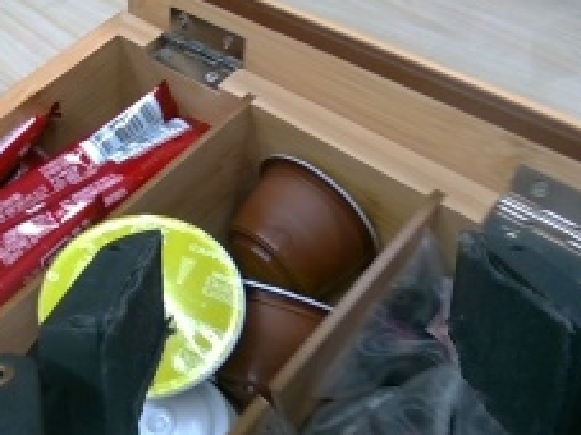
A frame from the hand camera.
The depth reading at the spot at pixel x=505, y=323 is 7.8 cm.
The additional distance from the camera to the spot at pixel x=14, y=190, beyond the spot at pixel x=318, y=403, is 3.3 cm.
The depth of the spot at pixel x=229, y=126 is 17.9 cm.
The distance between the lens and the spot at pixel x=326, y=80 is 17.4 cm.
